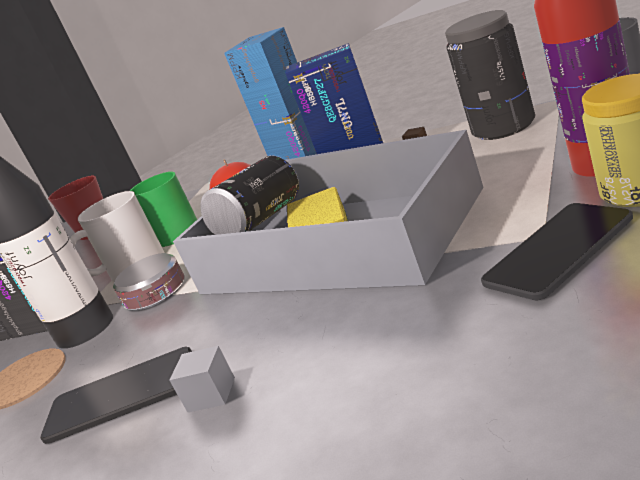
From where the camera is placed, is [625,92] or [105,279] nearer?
[625,92]

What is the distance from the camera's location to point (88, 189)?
1206 millimetres

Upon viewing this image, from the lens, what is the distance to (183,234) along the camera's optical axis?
858 mm

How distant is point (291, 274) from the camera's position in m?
0.789

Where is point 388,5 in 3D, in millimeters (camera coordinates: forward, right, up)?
(5564, 522, 1786)

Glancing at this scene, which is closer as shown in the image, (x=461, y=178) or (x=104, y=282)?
(x=461, y=178)

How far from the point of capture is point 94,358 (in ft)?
2.731

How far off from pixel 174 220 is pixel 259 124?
0.184m

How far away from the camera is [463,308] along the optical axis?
654 mm

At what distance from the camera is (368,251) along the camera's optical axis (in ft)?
2.367

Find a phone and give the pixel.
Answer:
[556, 250]

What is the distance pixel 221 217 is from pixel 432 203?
0.251 meters

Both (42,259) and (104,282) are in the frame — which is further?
(104,282)

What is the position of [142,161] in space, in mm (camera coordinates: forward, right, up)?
(4146, -1007, 445)

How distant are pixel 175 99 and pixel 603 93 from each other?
3827 millimetres

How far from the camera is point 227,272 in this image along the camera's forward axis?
2.740 ft

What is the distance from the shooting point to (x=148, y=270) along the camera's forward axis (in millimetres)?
910

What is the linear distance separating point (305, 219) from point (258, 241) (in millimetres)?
91
